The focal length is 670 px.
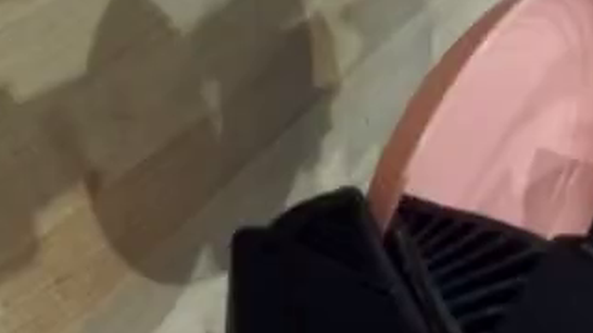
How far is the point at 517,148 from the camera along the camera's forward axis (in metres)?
0.254

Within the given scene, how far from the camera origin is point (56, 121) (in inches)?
10.36

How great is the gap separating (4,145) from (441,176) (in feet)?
0.521

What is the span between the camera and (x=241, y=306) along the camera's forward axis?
139mm

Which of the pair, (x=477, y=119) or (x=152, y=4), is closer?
(x=477, y=119)

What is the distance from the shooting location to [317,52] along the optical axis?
429 millimetres

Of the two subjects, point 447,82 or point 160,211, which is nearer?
point 447,82

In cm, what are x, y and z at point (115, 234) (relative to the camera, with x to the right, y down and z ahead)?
(-8.3, 3.1, 30.5)

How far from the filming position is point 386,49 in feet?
1.684

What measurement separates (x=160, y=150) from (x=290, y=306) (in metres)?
0.194

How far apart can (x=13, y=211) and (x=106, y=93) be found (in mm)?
64

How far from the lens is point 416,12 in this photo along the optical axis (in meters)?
0.547

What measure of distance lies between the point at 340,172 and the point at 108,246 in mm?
220

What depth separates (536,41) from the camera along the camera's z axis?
23.7cm

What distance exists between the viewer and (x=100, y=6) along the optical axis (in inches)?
10.67

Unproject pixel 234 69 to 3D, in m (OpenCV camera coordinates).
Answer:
(-0.033, -0.052, 0.358)

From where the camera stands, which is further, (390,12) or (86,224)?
(390,12)

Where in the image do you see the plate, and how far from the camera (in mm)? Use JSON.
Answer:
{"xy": [517, 121], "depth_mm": 249}
